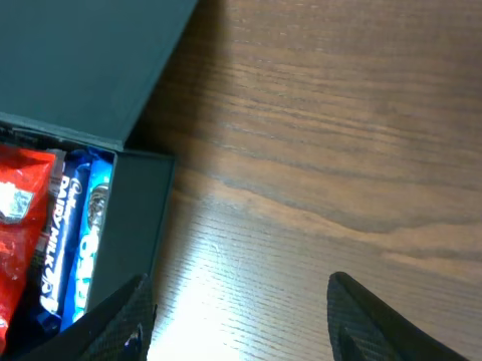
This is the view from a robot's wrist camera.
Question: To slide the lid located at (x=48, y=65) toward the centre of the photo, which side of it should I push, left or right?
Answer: left

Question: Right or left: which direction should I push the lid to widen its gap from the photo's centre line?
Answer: left

